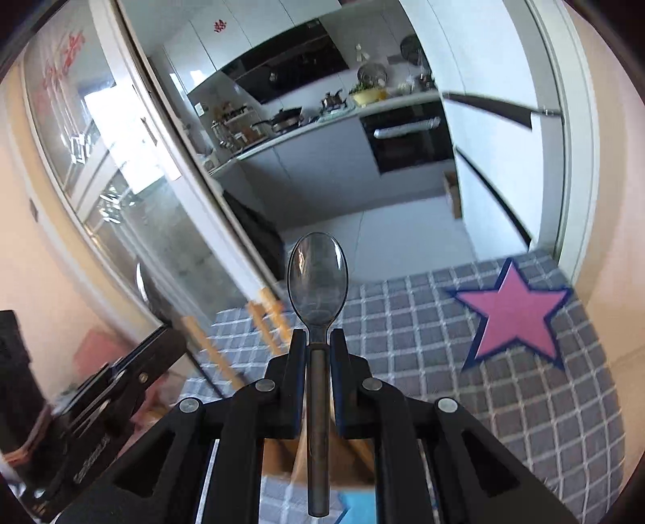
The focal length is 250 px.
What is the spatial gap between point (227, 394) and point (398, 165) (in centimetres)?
169.8

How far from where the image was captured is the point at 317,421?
0.08 meters

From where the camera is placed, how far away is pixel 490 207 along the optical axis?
673 mm

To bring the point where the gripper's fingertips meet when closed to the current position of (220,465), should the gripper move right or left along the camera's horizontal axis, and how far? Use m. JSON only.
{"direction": "left", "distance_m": 0.024}

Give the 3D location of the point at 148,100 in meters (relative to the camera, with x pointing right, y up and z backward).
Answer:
(-0.288, 0.301, -0.270)

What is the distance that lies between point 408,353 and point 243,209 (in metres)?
0.73

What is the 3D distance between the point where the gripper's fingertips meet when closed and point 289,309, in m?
0.38

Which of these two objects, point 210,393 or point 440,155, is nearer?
point 210,393

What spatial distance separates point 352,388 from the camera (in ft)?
0.25

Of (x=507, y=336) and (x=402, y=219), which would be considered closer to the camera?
(x=507, y=336)

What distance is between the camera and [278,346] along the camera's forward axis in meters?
0.20

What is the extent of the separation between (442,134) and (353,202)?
867 millimetres

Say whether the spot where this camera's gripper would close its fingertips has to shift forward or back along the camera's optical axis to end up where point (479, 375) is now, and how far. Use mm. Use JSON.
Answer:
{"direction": "forward", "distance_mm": 119}

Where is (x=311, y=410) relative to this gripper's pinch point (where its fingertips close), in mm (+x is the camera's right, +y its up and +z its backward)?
(-3, -16, 42)

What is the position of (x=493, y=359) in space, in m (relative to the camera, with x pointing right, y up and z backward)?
(0.236, -0.111, -0.253)

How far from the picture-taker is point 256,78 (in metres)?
1.60

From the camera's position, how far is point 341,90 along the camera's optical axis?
150.5 centimetres

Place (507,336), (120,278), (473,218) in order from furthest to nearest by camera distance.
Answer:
(473,218) → (120,278) → (507,336)

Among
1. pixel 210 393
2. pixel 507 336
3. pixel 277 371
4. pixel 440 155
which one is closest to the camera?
pixel 277 371

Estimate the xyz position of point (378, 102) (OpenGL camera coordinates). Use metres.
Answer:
(0.414, 1.136, -1.305)

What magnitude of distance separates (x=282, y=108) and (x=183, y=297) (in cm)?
194.4

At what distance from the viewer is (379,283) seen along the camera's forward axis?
0.45m

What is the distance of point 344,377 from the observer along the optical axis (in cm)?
8.3

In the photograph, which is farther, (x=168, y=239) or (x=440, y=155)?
(x=440, y=155)

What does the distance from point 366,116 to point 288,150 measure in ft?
2.04

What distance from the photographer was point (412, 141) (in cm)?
141.0

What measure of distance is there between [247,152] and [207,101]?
2.653ft
